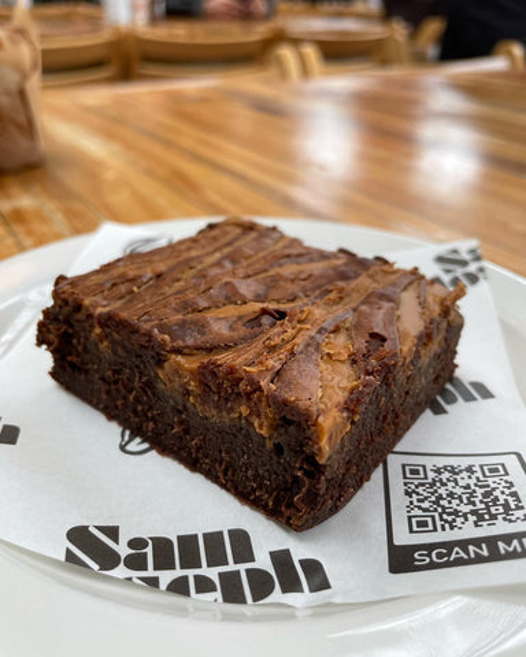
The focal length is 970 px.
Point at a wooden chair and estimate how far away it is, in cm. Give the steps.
Pixel: (195, 52)
Edges: (129, 54), (267, 51)
Span in pixels = √((267 - 129)² + (54 - 51)²) = 138 px
Real span ≈ 40.0 cm
Distance = focal length · real span / span in pixels = 970 · 40.0 / 138 = 281.2 cm
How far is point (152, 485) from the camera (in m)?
1.091
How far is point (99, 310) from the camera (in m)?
1.122
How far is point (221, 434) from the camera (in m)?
1.092
